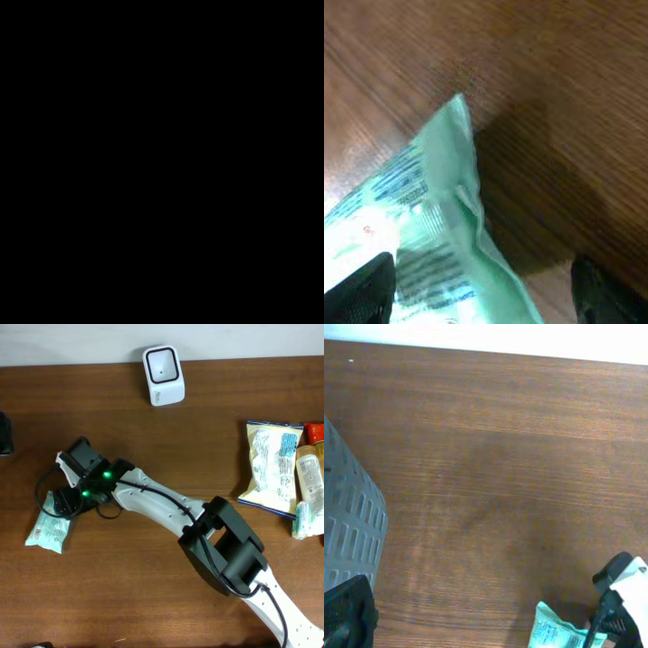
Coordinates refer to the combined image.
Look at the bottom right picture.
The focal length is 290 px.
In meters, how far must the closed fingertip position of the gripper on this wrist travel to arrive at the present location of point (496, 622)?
0.29

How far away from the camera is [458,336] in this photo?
0.48 meters

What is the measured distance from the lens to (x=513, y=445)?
431 mm

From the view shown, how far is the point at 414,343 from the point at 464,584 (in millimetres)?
396

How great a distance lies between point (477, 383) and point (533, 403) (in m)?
0.10

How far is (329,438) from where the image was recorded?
0.765ft

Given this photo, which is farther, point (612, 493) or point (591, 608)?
point (612, 493)

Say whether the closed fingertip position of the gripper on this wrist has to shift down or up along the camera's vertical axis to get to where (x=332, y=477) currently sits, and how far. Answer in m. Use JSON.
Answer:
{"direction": "up", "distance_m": 0.041}

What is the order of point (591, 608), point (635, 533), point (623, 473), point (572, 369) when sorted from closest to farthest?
point (591, 608) < point (635, 533) < point (623, 473) < point (572, 369)

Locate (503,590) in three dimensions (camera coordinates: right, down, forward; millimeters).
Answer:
(23, 131, 364)

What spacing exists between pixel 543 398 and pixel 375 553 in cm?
32.4

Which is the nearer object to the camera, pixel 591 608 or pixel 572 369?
pixel 591 608

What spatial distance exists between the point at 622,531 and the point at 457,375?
13.63 inches

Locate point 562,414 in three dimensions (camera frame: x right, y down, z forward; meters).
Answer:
(0.118, -0.111, 0.442)

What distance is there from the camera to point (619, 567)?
0.25 metres

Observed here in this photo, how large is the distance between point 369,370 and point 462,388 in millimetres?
155

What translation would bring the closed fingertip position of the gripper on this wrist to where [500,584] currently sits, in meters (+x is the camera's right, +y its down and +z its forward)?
(0.008, 0.090, 0.272)

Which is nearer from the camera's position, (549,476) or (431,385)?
(549,476)

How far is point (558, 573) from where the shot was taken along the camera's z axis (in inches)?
14.40

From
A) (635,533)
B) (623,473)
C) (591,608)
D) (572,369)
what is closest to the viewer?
(591,608)

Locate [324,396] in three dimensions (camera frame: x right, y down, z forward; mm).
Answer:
(-248, -139, 480)

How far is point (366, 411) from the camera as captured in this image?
46.6cm

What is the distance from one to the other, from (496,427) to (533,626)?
27.9 centimetres

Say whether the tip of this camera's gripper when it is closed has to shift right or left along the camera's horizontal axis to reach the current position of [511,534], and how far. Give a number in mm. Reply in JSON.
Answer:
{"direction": "right", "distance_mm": 25}

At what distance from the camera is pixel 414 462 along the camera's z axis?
432mm

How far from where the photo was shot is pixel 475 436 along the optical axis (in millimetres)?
439

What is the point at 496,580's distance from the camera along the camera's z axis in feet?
1.21
